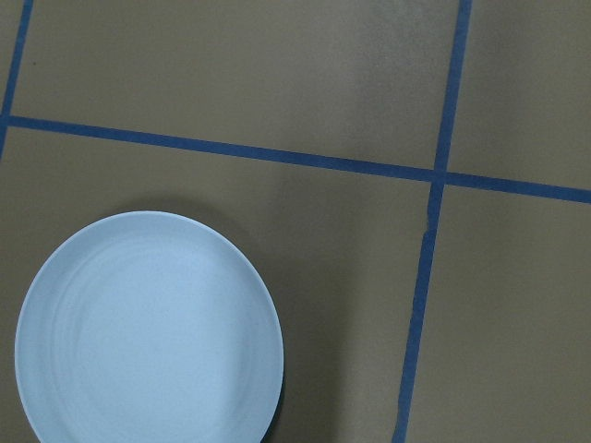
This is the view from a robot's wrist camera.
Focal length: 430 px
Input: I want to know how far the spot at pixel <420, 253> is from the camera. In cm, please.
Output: 34.5cm.
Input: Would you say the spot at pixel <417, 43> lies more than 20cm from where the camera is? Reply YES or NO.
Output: YES.
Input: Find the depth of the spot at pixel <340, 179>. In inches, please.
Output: 14.1in.
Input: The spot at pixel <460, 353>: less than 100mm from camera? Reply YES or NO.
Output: NO.
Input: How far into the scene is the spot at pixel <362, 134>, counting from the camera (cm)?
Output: 35.7cm.
